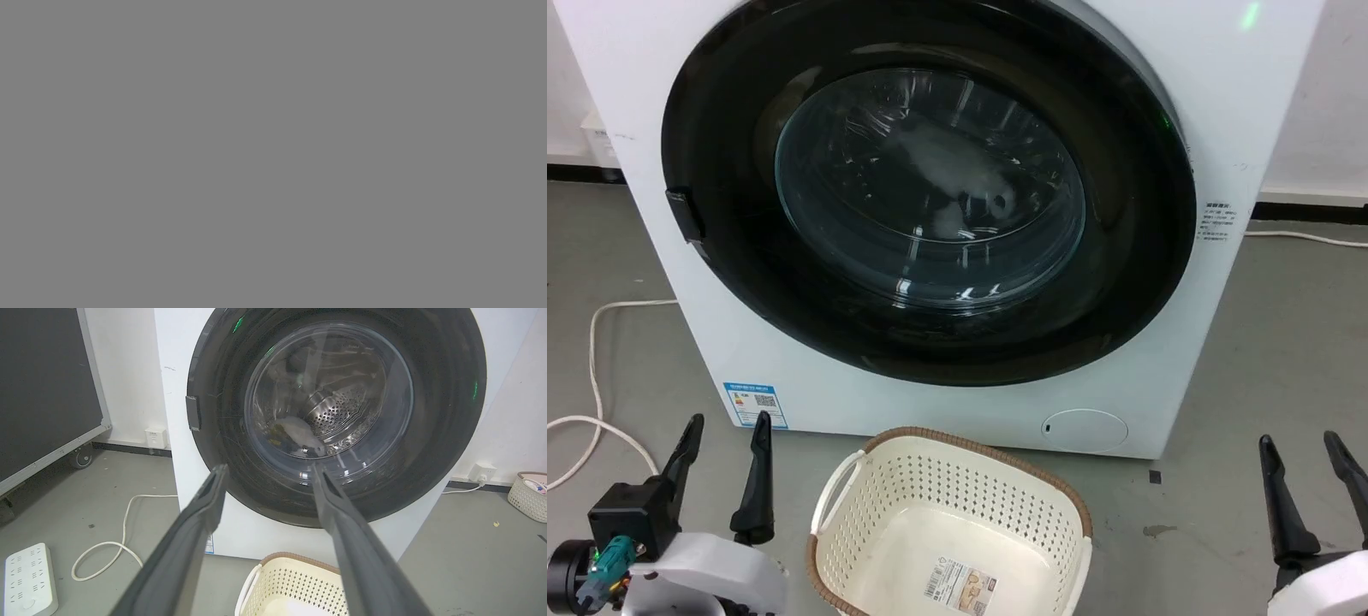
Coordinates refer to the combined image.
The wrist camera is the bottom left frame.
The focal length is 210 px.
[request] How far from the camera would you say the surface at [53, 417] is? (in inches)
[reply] 29.0 in
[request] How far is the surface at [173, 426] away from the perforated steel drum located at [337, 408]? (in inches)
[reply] 13.1 in
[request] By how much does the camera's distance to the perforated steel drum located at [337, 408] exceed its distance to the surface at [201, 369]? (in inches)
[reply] 3.1 in
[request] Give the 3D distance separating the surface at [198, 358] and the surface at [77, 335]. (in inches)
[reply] 33.3 in
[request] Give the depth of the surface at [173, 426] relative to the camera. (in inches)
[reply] 16.5 in
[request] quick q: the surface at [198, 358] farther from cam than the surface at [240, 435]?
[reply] No
